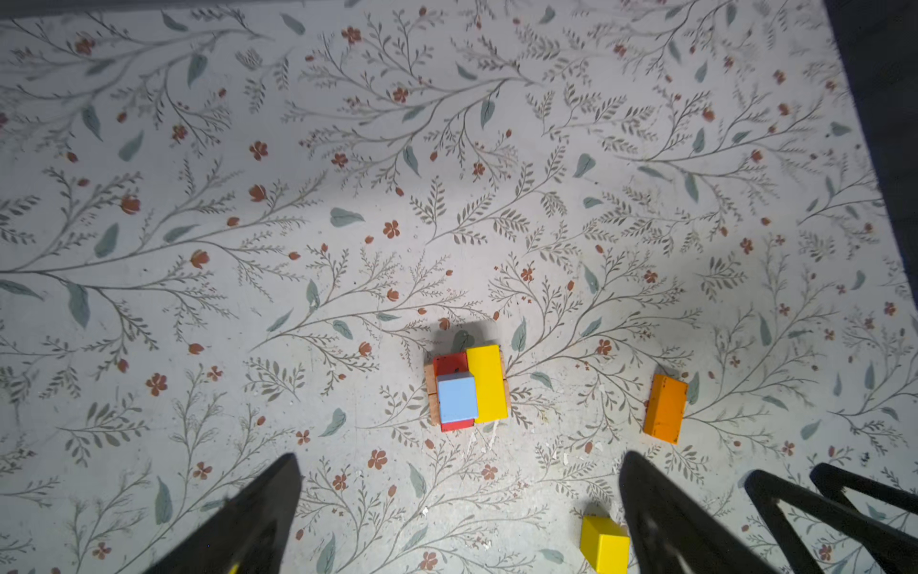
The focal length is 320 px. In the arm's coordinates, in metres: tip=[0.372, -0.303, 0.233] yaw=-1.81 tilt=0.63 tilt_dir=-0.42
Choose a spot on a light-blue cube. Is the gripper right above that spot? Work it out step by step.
Light-blue cube: at (457, 395)
Going straight down, the gripper lands at: (427, 383)
Error right in the image ≈ 0.021 m
Error up in the image ≈ -0.003 m
Image right, in the arm's axes = (cos(yaw), sin(yaw)) = (cos(-1.81), sin(-1.81)) = (-0.237, -0.972)
Image up, in the arm's axes = (-sin(yaw), cos(yaw)) = (0.972, -0.237)
Move = error right × image right + error up × image up = 0.021 × (-0.237, -0.972) + (-0.003) × (0.972, -0.237) = (-0.008, -0.020) m
New position = tip + move = (0.372, -0.303) + (-0.008, -0.020) = (0.364, -0.323) m
Length of the move = √((-0.008)² + (-0.020)²) = 0.022 m
Lined up (within 0.02 m)? 0.022 ≥ 0.02, so no
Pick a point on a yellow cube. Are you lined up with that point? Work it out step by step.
Yellow cube: at (604, 536)
Going straight down, the gripper lands at: (427, 383)
Error right in the image ≈ 0.155 m
Error up in the image ≈ -0.125 m
Image right, in the arm's axes = (cos(yaw), sin(yaw)) = (cos(-1.81), sin(-1.81)) = (-0.237, -0.972)
Image up, in the arm's axes = (-sin(yaw), cos(yaw)) = (0.972, -0.237)
Move = error right × image right + error up × image up = 0.155 × (-0.237, -0.972) + (-0.125) × (0.972, -0.237) = (-0.158, -0.121) m
New position = tip + move = (0.372, -0.303) + (-0.158, -0.121) = (0.214, -0.424) m
Length of the move = √((-0.158)² + (-0.121)²) = 0.199 m
Lined up (within 0.02 m)? 0.199 ≥ 0.02, so no
